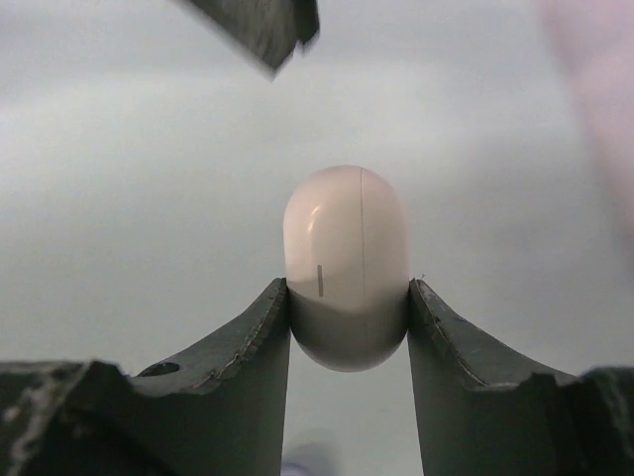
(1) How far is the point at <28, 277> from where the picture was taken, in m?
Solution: 0.334
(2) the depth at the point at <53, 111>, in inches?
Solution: 14.5
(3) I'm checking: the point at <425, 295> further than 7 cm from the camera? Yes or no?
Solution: Yes.
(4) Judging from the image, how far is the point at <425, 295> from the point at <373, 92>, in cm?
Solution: 37.2
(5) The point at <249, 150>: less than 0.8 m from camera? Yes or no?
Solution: Yes.
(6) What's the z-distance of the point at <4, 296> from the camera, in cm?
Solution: 32.7
